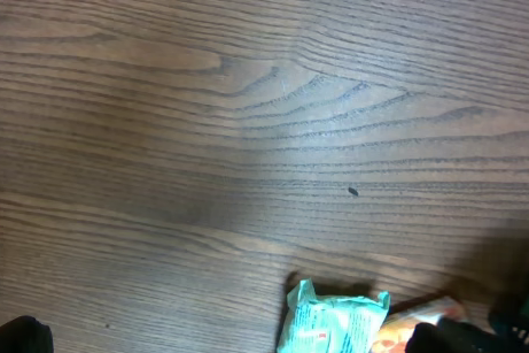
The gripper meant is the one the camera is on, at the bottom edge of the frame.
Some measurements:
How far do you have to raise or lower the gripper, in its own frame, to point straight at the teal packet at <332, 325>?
12.3 cm down.
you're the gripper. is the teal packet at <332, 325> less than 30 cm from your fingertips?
Yes.
